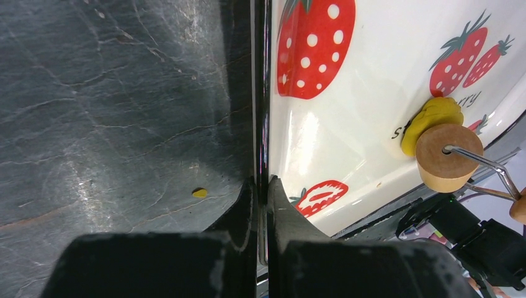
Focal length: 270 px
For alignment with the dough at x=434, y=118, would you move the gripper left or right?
right
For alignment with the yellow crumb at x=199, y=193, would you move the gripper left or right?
left
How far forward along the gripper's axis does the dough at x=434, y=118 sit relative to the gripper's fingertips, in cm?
6.2
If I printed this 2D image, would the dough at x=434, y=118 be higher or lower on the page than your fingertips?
higher
